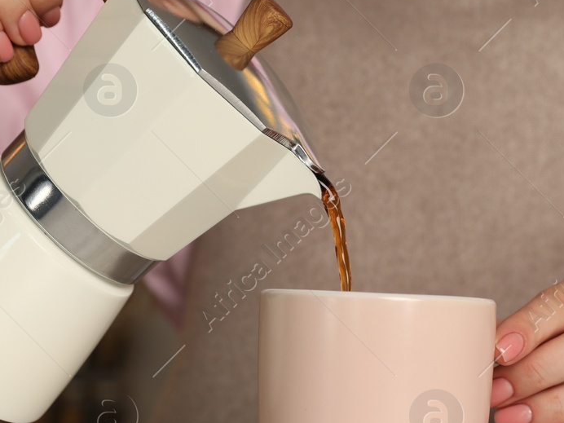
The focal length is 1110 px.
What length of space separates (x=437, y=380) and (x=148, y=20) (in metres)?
0.20

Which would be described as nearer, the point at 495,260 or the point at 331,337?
the point at 331,337

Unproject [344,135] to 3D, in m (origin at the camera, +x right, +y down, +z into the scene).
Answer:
(0.05, -0.06, 0.94)

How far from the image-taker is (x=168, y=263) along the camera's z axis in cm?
106

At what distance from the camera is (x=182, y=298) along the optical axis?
3.59 feet

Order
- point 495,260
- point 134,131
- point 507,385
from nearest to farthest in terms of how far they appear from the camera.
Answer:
1. point 134,131
2. point 507,385
3. point 495,260

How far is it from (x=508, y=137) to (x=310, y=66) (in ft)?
0.58

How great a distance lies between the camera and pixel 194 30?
470 mm

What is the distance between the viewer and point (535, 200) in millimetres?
915

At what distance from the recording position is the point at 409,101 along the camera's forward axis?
3.07 feet

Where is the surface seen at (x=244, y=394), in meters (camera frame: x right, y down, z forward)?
(-0.03, 0.15, 0.90)

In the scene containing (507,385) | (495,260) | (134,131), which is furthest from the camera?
(495,260)

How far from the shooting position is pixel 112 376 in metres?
2.32

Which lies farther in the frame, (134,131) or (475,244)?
(475,244)

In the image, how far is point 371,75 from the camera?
0.95 metres

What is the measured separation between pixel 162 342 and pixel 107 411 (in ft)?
0.62

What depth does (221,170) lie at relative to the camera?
479mm

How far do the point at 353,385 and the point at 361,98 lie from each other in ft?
1.60

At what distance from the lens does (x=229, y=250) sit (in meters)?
0.93

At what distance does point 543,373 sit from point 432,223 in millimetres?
329

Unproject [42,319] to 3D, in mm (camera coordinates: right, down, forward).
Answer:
(-112, 51, 519)

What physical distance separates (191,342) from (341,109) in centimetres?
23

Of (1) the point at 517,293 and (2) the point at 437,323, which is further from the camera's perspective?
(1) the point at 517,293
